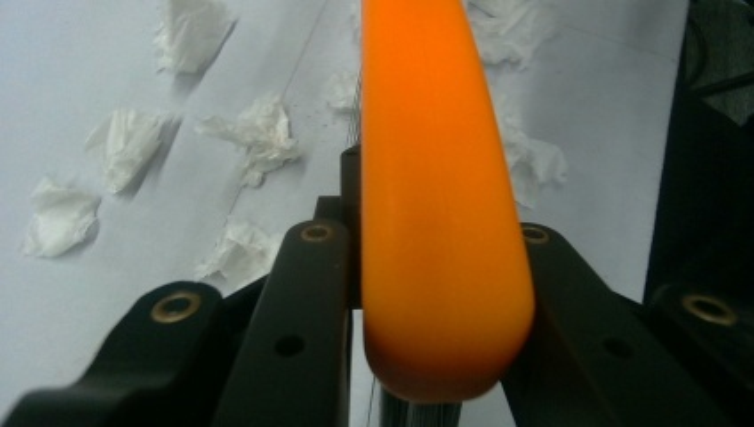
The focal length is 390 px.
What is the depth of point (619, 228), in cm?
19.0
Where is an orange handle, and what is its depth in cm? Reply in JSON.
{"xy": [447, 280], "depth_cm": 6.6}
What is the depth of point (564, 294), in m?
0.067
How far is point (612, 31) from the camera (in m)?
0.219
